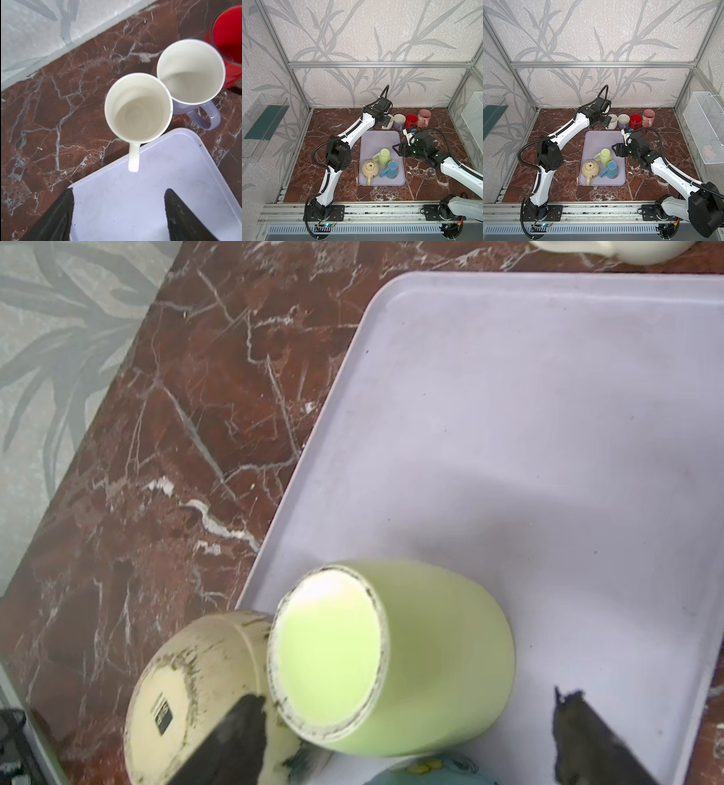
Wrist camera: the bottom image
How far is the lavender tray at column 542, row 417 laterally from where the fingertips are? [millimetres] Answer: 85 right
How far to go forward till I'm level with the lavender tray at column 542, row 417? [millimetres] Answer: 185
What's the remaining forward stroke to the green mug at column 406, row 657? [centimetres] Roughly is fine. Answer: 5
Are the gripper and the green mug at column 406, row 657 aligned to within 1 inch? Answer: no
